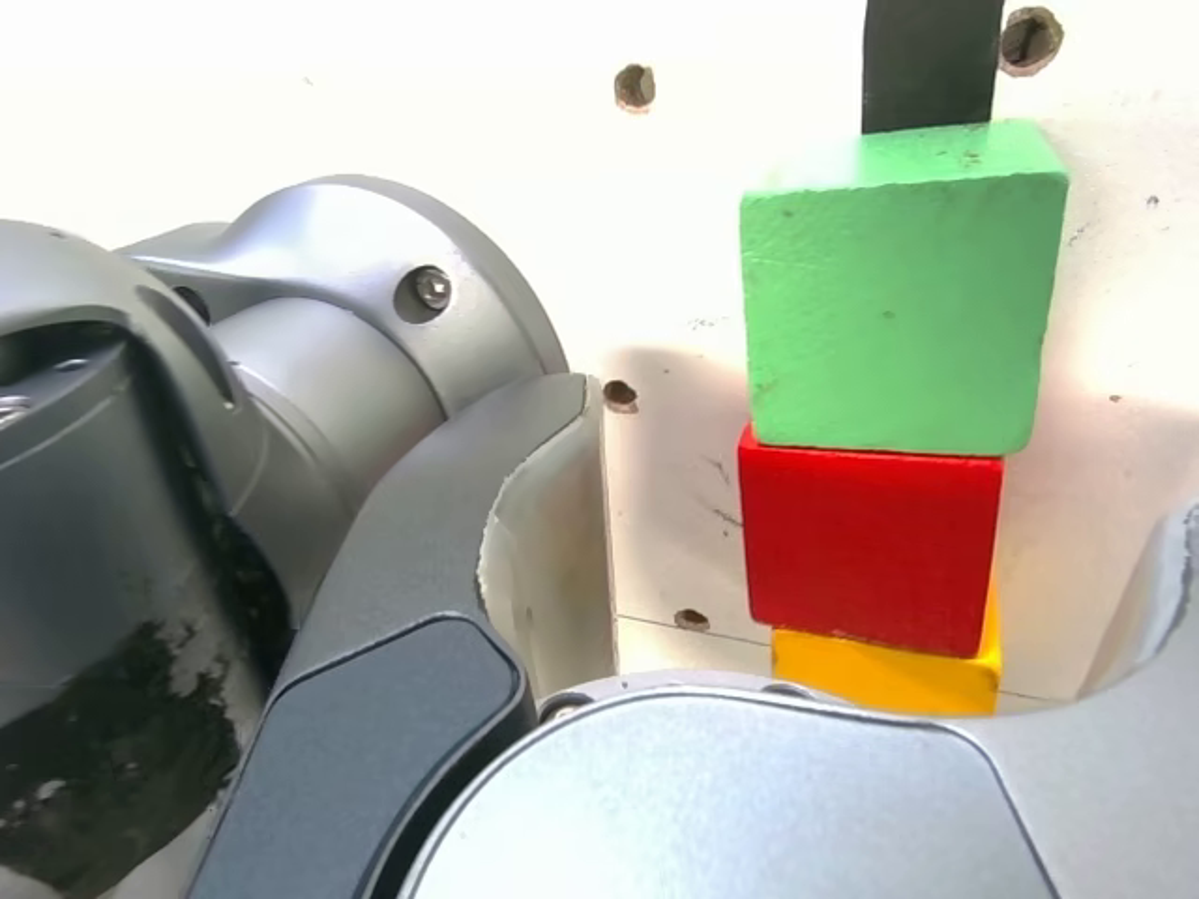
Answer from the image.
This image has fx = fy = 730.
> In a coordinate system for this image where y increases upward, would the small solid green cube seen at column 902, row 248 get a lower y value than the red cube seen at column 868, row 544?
no
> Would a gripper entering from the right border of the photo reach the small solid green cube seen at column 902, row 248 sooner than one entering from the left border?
yes
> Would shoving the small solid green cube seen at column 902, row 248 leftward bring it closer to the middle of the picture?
yes
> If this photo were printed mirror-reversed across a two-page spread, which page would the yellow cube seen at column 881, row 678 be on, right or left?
left
